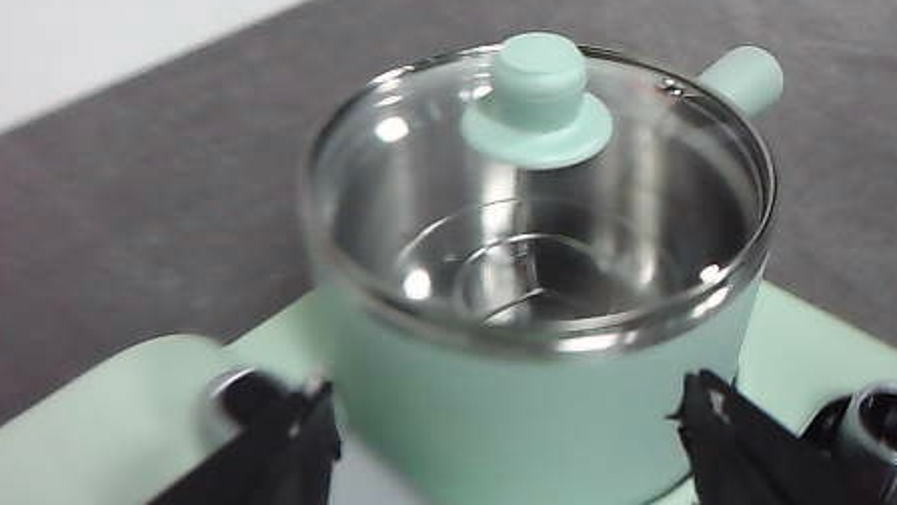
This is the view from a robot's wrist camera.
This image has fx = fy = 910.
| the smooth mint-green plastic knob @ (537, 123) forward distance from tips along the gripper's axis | 6.6 in |
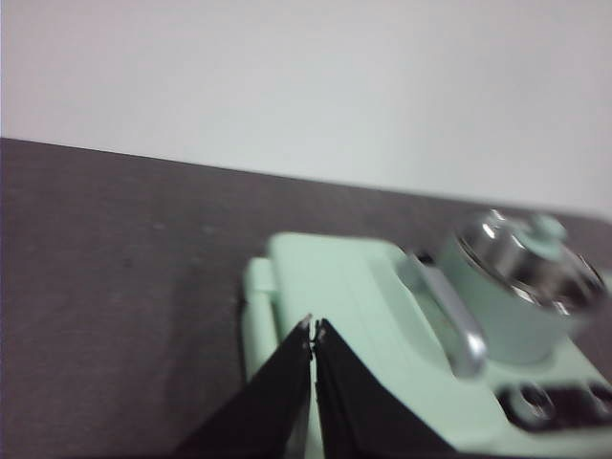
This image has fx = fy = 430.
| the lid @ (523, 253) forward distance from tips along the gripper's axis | 12.1 in |
